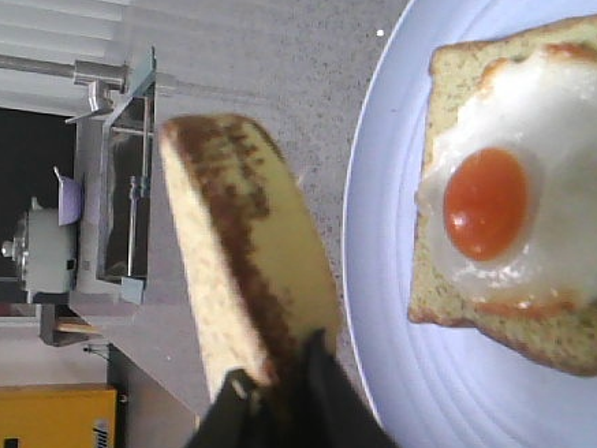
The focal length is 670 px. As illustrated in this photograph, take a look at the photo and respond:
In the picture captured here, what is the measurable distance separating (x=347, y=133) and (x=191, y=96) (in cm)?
39.2

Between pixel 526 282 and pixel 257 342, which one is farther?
pixel 526 282

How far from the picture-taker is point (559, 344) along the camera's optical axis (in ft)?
0.693

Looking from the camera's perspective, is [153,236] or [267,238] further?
[153,236]

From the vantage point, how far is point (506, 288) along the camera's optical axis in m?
0.223

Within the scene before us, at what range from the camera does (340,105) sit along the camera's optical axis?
1.372 ft

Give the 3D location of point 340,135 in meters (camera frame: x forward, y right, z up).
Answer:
(0.415, 0.026, 0.054)

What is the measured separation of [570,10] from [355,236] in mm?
136

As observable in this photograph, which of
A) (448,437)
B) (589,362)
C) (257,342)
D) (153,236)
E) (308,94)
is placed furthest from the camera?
(153,236)

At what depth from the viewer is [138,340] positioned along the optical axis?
0.943m

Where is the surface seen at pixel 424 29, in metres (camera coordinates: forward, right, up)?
(0.291, 0.053, 0.083)

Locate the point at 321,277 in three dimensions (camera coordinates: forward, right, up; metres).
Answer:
(0.115, 0.004, -0.009)

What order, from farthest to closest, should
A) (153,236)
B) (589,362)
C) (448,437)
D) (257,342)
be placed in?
(153,236) → (448,437) → (589,362) → (257,342)

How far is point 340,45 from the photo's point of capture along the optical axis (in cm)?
42.4

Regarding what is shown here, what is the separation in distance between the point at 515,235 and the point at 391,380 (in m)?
0.113

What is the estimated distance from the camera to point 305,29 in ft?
1.568

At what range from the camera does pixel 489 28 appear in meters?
0.279

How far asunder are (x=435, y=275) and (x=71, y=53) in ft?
4.506

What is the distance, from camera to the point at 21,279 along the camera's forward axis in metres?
1.764

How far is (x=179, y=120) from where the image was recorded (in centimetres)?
13.1

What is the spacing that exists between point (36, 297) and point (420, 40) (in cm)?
174.9

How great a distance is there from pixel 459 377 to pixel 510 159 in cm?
10.7

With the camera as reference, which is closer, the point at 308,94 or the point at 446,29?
the point at 446,29
